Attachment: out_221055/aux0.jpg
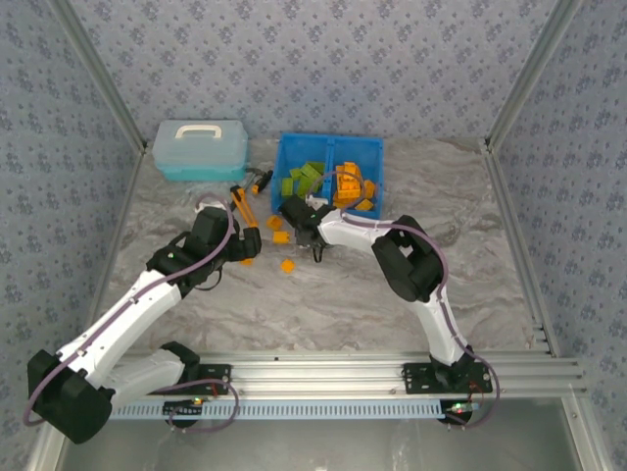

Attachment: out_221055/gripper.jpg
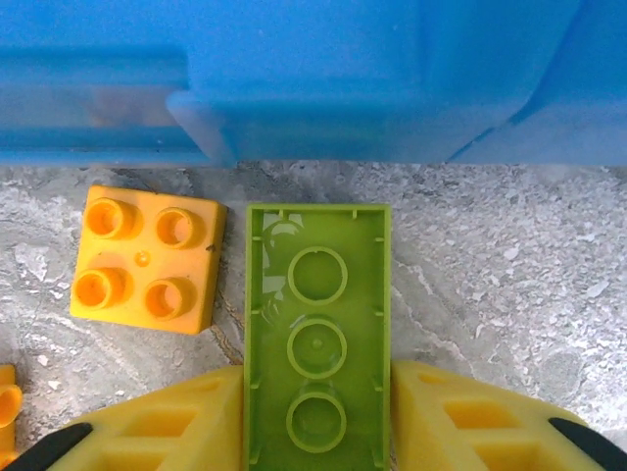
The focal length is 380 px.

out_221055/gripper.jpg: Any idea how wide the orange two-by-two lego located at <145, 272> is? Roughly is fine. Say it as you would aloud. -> Three centimetres
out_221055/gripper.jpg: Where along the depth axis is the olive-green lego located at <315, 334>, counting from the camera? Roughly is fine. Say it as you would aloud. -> Nine centimetres
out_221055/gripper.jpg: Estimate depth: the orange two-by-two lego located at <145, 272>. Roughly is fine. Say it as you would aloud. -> Nine centimetres
